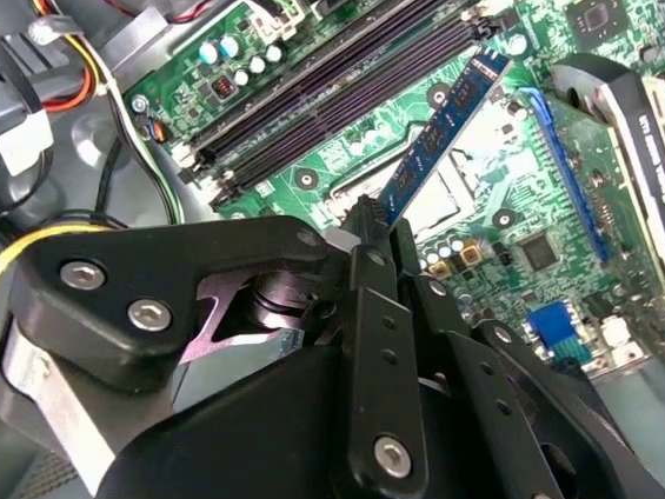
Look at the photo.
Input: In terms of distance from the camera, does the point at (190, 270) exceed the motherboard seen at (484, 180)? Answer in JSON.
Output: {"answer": false}
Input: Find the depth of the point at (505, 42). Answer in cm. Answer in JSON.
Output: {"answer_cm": 20.3}
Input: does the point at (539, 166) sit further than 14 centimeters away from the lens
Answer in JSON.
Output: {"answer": true}
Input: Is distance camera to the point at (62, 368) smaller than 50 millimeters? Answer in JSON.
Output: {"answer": false}
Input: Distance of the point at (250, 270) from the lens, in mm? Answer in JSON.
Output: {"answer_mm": 100}
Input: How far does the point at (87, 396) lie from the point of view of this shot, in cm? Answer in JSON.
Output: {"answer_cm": 6.8}
